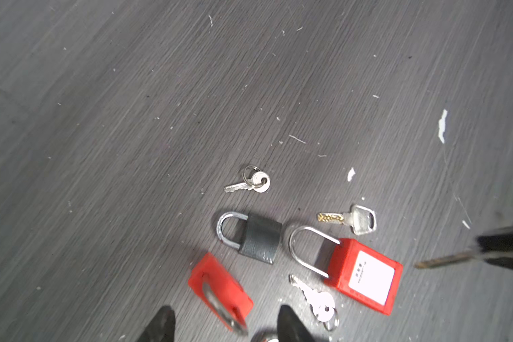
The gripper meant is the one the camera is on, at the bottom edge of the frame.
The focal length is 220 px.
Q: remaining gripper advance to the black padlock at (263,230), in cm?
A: The approach-axis offset between the TCP and the black padlock at (263,230) is 8.3cm.
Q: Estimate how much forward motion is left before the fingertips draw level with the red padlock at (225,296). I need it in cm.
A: Looking down the gripper's axis, the fingertips are behind the red padlock at (225,296) by 3.3cm.
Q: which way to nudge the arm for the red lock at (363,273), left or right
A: In this image, the red lock at (363,273) sits on the gripper's right.
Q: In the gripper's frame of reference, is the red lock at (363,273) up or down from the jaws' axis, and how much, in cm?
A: For the arm to point straight at the red lock at (363,273), its up/down shift in the tool frame is 4.0cm down.
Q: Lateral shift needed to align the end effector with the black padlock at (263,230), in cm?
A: The left/right gap between the gripper fingers and the black padlock at (263,230) measures 3.3cm right.
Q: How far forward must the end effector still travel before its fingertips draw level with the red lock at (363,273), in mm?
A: The forward offset of the red lock at (363,273) from the gripper's fingertips along the approach axis is 63mm.
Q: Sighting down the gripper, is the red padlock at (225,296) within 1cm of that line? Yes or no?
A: No.
